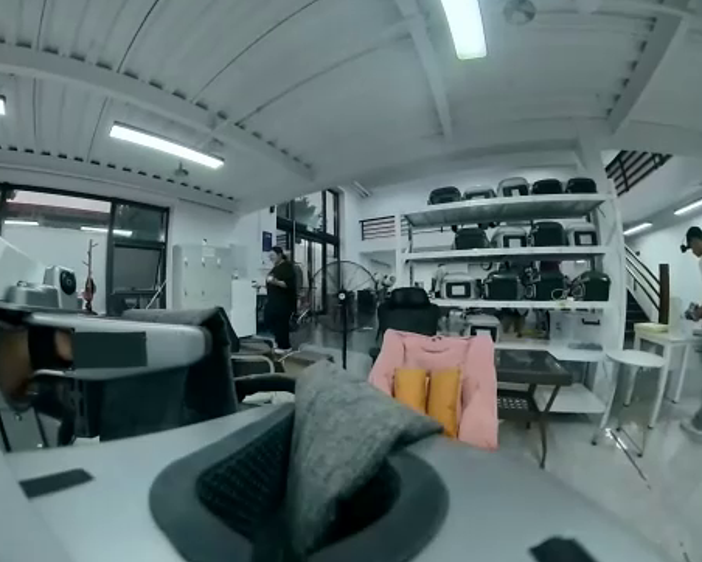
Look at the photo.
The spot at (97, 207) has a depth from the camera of 87.5 inches.
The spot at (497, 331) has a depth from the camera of 77.2 inches.
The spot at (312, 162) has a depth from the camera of 122.8 inches.
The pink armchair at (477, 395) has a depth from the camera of 41.3 inches.
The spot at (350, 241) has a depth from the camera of 316.8 inches.
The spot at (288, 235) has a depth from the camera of 231.9 inches.
